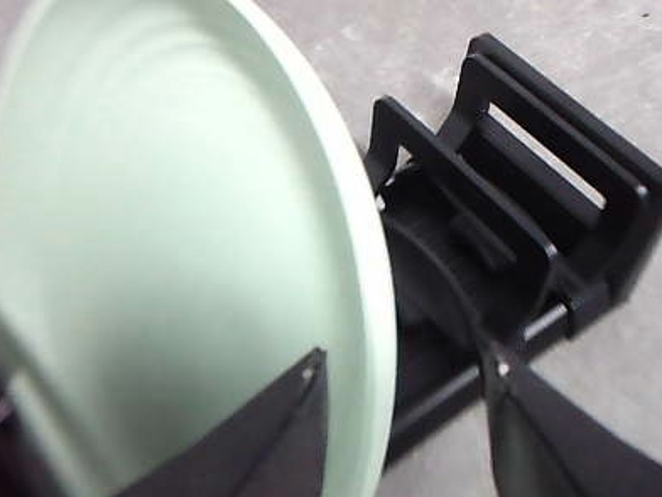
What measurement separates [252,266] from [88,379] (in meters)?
0.085

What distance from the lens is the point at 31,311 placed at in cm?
27.3

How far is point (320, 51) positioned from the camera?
452 mm

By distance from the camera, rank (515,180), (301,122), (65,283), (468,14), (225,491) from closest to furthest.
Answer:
(225,491)
(301,122)
(65,283)
(515,180)
(468,14)

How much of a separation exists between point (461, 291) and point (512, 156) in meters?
0.071

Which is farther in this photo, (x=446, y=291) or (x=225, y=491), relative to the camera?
(x=446, y=291)

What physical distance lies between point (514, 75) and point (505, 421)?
240 mm

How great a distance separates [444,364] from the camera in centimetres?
31.1

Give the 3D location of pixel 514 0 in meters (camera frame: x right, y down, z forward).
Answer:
(0.118, -0.161, 0.483)

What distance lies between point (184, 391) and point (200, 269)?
0.125 ft

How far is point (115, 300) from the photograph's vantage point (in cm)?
25.4

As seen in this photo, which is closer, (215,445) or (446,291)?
(215,445)

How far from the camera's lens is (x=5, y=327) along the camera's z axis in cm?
27.4

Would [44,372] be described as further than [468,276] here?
No

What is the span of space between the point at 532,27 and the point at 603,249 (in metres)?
0.207

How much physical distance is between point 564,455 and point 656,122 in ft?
1.223

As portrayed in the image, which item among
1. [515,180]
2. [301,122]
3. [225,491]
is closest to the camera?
[225,491]

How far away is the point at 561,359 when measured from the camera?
327 millimetres

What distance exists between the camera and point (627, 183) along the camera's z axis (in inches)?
11.30

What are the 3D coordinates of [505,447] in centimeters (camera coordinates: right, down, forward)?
(2.6, 2.9, 11.2)

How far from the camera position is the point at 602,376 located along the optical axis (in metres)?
0.322

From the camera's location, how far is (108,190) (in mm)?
249

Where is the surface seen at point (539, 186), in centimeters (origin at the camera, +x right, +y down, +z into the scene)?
(9.2, -2.7, 33.2)
